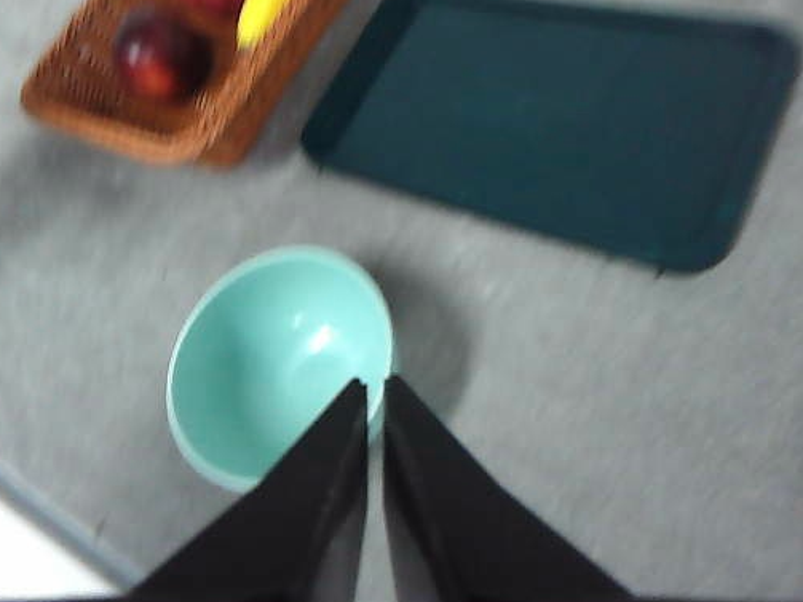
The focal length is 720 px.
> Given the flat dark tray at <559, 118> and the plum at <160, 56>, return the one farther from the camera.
The plum
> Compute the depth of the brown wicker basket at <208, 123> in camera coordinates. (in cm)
About 44 cm
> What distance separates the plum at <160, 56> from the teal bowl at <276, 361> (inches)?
About 9 in
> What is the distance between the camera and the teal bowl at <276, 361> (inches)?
About 16 in
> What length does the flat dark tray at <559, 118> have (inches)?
About 11 in
